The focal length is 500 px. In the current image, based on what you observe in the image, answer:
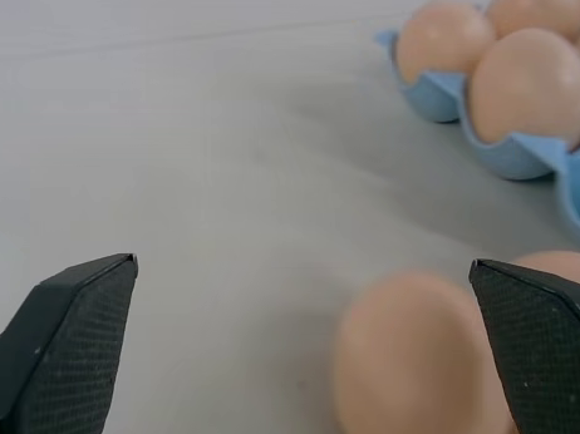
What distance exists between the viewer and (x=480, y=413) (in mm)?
100

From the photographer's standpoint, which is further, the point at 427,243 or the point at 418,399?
the point at 427,243

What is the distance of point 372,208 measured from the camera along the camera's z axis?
19.1 centimetres

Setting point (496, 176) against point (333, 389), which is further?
point (496, 176)

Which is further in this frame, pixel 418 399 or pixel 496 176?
pixel 496 176

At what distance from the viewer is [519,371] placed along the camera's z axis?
0.08 m

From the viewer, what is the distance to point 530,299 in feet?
0.27

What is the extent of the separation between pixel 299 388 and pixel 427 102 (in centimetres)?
14.9

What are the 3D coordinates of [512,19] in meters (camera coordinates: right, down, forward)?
(0.098, -0.087, 0.224)

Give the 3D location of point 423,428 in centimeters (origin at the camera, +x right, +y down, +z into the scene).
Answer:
(2.8, 4.4, 10.1)

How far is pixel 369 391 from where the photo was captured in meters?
0.11

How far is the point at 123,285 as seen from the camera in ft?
0.31

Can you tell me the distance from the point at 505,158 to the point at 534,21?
7.2 cm

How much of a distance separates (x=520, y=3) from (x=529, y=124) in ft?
0.26

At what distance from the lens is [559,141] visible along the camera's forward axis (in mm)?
167

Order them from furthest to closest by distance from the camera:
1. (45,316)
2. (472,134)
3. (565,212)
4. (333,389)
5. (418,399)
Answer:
(472,134) > (565,212) > (333,389) > (418,399) > (45,316)

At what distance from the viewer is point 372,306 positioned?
4.78 inches

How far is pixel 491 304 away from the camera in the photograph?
0.313ft

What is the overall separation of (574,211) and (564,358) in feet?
0.35

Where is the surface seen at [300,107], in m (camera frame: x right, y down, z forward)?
(0.005, -0.053, 0.245)

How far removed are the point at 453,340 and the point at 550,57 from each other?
12.5cm

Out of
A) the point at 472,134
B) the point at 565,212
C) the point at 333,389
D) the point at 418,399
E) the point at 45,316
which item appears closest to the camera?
the point at 45,316

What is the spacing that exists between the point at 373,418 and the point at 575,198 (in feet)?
0.38
